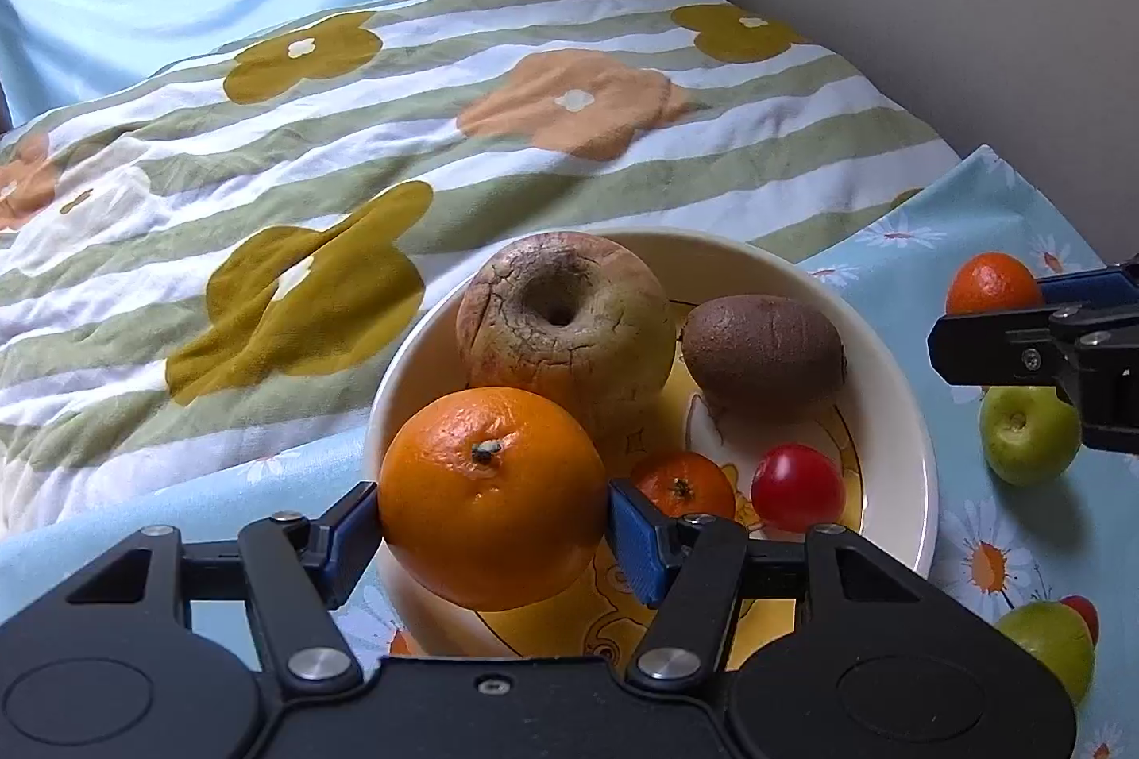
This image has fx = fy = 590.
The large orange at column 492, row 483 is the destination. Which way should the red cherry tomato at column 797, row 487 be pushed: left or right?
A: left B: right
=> A
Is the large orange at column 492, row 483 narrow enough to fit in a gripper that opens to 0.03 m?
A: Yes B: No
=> B
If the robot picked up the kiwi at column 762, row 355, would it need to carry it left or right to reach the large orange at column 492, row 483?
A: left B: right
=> A
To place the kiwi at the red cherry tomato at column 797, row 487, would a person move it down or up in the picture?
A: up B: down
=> B
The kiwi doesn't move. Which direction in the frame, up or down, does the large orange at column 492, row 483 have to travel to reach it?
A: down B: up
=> B
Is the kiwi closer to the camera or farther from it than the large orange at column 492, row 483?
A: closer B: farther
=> B
